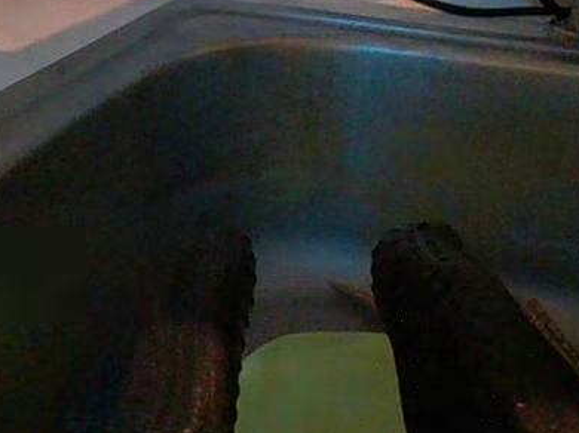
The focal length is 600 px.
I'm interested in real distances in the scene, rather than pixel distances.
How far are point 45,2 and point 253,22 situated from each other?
13.2 cm

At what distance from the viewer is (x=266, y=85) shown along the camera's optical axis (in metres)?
0.34

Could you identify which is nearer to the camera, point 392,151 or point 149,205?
point 149,205

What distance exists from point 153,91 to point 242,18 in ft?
0.32

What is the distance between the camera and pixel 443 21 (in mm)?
366

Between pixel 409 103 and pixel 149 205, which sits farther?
pixel 409 103

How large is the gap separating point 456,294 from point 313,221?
31.0 cm

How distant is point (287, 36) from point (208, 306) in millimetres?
293

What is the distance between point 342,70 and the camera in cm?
34.6

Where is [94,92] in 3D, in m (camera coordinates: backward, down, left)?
(-0.253, -0.054, 0.085)

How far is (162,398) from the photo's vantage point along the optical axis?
0.202 ft

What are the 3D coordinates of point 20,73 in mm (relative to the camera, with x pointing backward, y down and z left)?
(-261, -65, 121)

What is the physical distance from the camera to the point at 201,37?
0.33 metres

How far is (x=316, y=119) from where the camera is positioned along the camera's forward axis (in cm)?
35.6

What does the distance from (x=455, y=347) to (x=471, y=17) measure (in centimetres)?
35.8

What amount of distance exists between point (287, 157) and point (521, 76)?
0.14 m

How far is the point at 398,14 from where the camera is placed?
0.38m

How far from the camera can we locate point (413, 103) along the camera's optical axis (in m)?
0.35

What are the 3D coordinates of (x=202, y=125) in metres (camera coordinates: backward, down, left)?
(-0.325, -0.051, 0.048)

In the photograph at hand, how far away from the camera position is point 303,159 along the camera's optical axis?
366 millimetres
